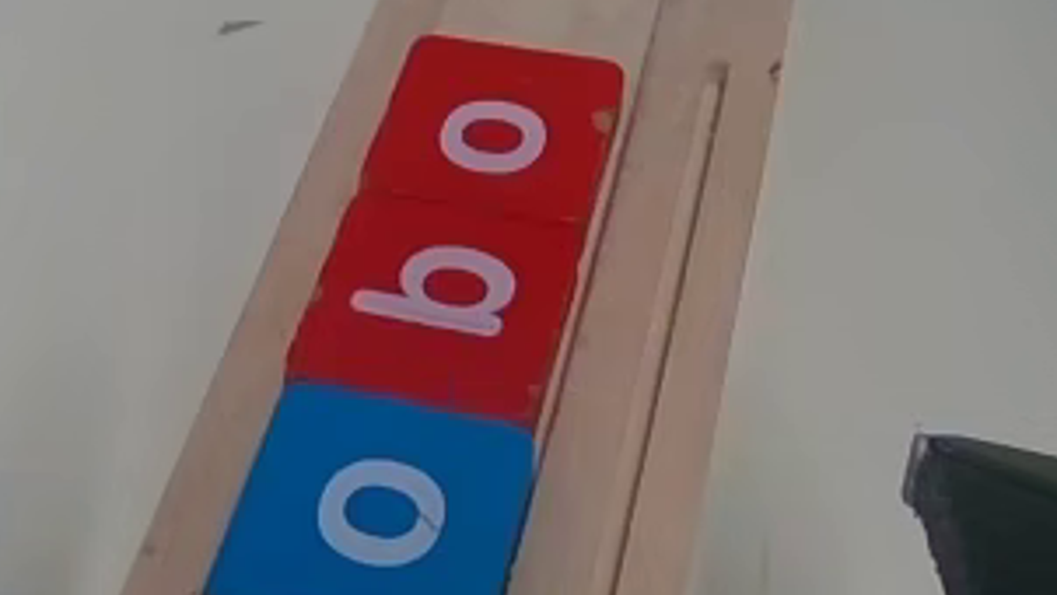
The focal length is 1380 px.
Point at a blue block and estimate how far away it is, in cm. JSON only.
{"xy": [379, 516], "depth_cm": 13.6}
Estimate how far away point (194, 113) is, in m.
0.19
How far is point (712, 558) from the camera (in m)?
0.14
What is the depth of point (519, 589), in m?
0.13
